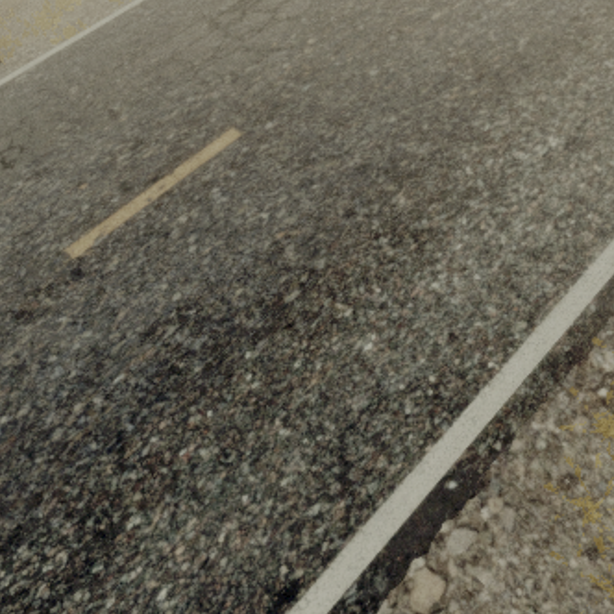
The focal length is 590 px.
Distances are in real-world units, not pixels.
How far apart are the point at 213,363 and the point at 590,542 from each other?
284 cm

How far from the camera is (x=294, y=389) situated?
4.77 m

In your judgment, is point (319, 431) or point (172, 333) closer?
point (319, 431)

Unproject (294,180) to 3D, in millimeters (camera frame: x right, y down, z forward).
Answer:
(-133, -1289, 5844)

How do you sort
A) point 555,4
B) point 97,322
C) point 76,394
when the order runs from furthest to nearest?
point 555,4 → point 97,322 → point 76,394

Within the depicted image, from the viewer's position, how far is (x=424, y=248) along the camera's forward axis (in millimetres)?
5349

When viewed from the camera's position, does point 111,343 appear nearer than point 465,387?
No

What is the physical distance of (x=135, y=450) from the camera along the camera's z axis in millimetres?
4598

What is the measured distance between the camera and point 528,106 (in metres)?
6.14

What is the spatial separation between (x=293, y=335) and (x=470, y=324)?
1.42 m

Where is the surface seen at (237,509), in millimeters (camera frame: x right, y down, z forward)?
(-510, 1379, 4371)

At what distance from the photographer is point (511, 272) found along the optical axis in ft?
17.0

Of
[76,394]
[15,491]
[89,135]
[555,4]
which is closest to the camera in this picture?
[15,491]

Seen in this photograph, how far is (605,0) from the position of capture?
6.92 metres

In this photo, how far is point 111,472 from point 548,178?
457 cm

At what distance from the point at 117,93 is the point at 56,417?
13.7 ft

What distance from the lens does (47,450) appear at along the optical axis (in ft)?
15.2

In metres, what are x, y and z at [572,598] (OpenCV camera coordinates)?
(1.61, 1.75, 4.19)

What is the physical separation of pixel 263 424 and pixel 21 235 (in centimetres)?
325

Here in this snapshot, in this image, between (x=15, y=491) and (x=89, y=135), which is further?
(x=89, y=135)

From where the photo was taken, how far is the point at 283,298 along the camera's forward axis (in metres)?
5.17

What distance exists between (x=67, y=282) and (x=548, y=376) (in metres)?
4.17

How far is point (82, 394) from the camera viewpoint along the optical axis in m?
4.83
